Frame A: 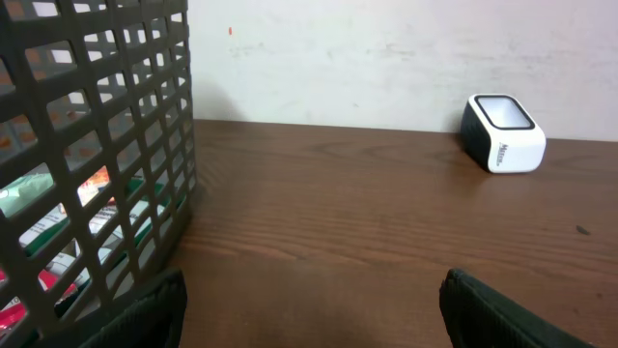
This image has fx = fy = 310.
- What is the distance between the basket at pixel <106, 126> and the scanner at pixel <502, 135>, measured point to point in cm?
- 48.0 cm
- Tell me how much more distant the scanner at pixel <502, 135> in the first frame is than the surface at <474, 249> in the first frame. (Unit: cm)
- 11.5 cm
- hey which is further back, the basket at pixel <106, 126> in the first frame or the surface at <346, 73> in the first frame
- The surface at <346, 73> in the first frame
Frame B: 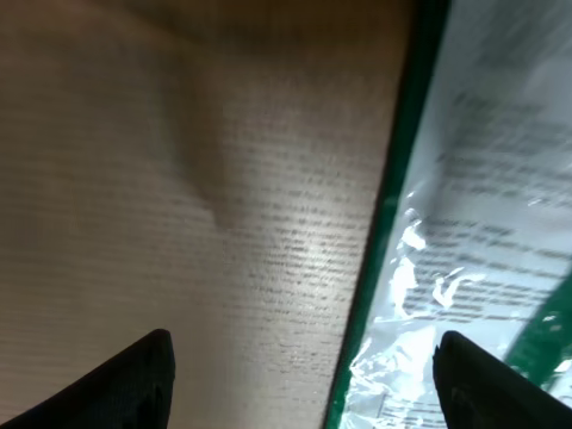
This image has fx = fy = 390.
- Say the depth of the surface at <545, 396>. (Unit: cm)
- 6.1 cm
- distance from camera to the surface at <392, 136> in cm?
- 10.3 cm
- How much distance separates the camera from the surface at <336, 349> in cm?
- 14.9 cm
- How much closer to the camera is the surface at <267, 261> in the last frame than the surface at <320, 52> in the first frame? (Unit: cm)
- 42.2 cm
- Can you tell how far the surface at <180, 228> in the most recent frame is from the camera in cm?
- 12.3 cm
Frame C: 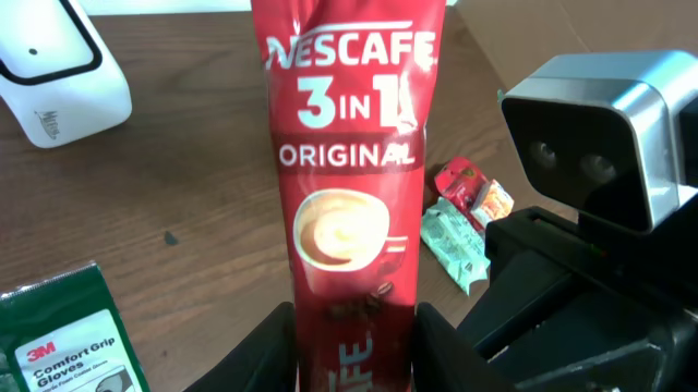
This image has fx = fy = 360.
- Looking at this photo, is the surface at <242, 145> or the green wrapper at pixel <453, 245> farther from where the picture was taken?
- The green wrapper at pixel <453, 245>
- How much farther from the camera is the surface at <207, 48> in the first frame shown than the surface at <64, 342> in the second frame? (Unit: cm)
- 41.1 cm
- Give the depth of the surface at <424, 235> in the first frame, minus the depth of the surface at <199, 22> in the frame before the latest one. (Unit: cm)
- 26.2 cm
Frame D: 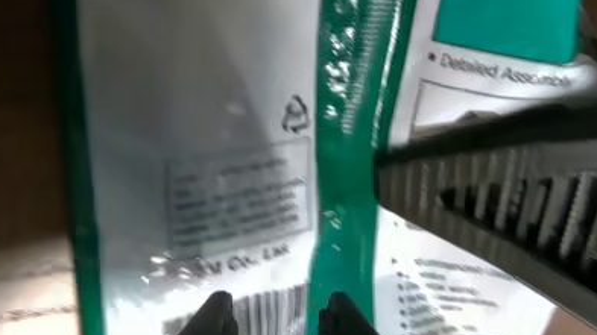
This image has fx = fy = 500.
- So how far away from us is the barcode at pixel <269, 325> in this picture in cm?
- 12.2 cm
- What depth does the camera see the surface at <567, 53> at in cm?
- 10.6 cm
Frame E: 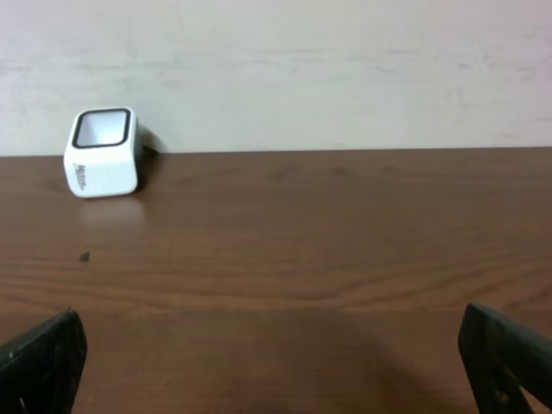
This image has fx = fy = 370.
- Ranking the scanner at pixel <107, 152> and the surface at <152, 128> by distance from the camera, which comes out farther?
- The surface at <152, 128>
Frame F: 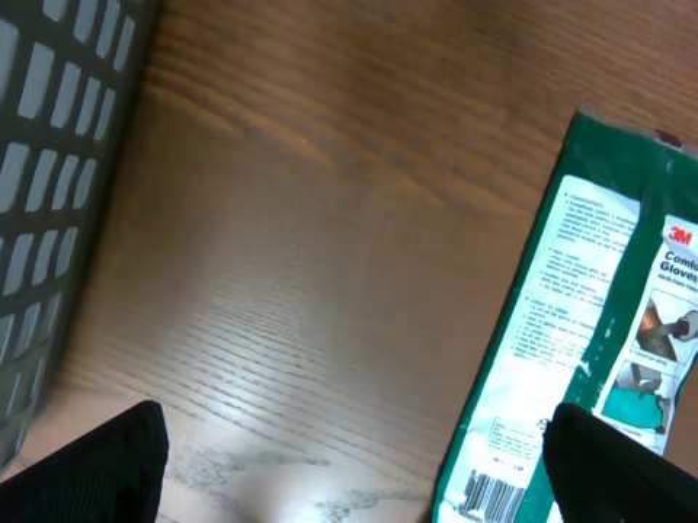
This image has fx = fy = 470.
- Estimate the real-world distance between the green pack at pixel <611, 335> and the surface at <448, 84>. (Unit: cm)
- 18.5 cm
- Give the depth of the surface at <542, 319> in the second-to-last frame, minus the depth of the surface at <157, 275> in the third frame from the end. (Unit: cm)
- 20.2 cm
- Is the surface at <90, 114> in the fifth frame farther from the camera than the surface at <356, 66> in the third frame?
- Yep
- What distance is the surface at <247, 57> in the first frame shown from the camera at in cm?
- 56.6 cm
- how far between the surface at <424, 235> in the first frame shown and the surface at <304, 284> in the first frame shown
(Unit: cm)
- 15.1 cm
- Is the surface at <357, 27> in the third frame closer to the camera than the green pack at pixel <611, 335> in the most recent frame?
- Yep
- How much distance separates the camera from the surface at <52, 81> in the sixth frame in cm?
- 17.9 cm
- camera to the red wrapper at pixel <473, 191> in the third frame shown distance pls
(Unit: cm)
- 55.0 cm
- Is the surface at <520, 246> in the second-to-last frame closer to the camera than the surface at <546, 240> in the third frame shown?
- Nope
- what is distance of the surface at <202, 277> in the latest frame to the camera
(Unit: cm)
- 29.6 cm
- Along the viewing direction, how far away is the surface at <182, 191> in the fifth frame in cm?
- 50.2 cm
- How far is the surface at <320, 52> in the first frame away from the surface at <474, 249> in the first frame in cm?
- 39.8 cm
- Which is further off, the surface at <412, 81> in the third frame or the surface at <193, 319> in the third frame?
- The surface at <193, 319> in the third frame
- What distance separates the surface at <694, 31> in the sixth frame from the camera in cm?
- 29.1 cm
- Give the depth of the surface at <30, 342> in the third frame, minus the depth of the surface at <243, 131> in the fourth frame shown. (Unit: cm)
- 16.0 cm
